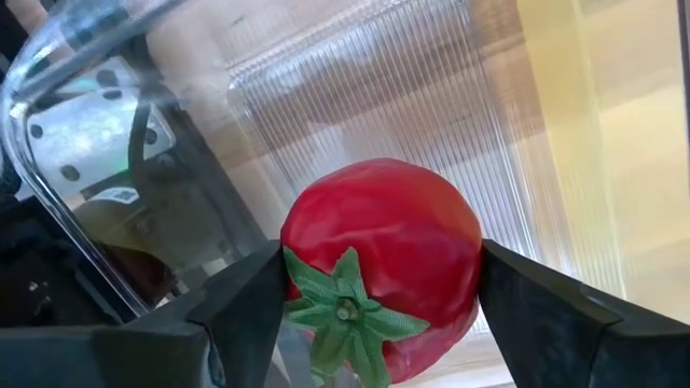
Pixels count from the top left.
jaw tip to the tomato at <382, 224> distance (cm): 2.5
